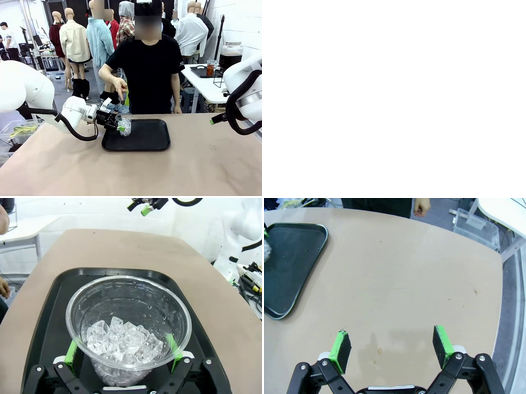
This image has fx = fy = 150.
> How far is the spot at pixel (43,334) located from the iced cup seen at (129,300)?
Around 0.135 m.
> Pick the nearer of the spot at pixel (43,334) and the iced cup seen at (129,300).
The iced cup seen at (129,300).
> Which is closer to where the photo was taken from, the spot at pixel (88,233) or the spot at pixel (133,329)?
The spot at pixel (133,329).
